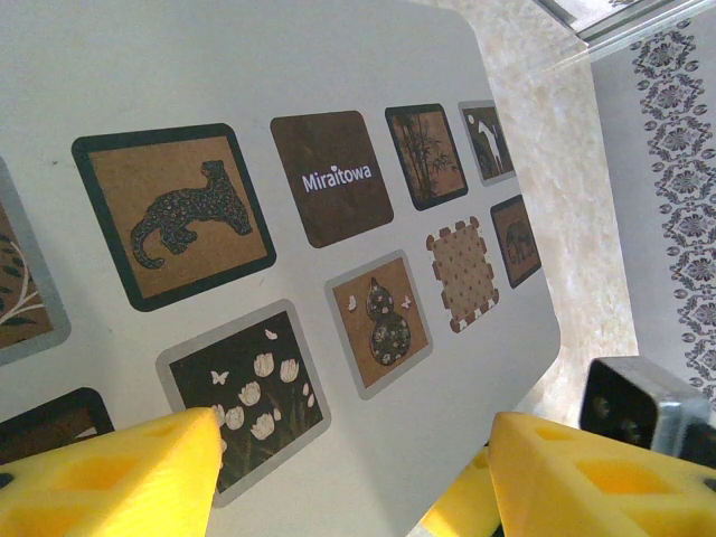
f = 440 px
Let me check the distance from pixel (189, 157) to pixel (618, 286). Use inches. 23 inches.
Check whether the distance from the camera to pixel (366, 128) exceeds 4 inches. Yep.
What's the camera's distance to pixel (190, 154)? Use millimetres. 106 millimetres.
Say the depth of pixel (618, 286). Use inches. 22 inches.
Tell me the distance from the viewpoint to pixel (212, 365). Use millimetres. 103 millimetres.
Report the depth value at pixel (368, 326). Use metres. 0.14 metres.
